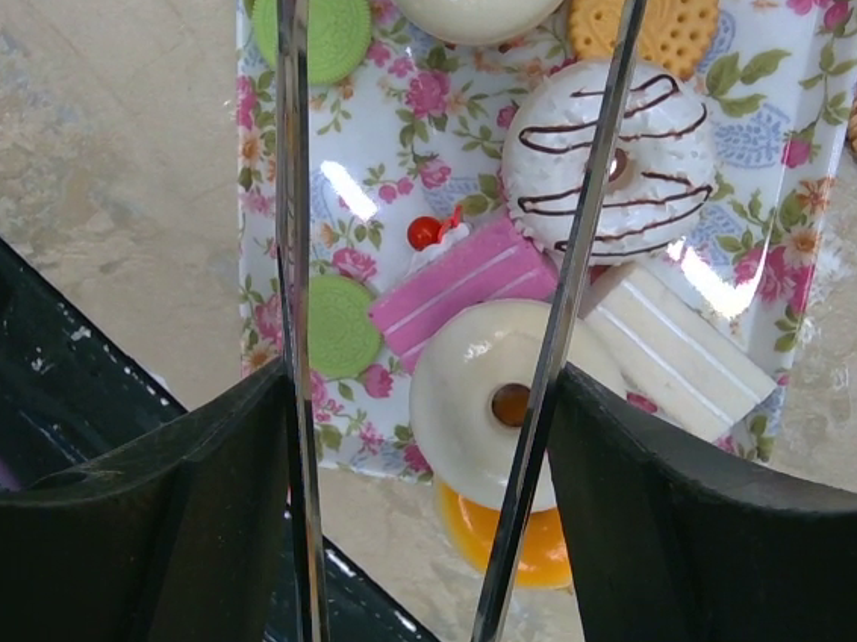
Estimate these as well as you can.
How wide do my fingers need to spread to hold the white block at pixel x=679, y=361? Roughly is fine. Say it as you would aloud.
Three centimetres
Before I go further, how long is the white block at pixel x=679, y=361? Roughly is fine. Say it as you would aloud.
Seven centimetres
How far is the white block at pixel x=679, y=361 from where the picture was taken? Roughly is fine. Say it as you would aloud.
Twenty centimetres
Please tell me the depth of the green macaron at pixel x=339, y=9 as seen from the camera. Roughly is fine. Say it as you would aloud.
Twenty-two centimetres
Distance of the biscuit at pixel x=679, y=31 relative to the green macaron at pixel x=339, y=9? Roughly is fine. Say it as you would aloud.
Twelve centimetres
